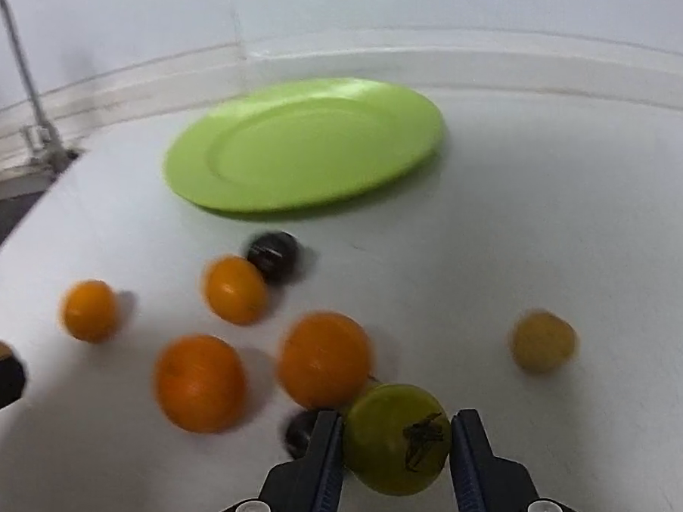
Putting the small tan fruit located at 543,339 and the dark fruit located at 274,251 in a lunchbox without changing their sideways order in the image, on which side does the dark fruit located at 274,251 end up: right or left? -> left
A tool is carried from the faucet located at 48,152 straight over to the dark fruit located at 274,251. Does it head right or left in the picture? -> right
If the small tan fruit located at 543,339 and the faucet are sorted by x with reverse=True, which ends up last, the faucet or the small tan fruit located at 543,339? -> the faucet
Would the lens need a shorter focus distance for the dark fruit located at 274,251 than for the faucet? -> yes
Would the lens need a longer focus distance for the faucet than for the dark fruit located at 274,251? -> yes
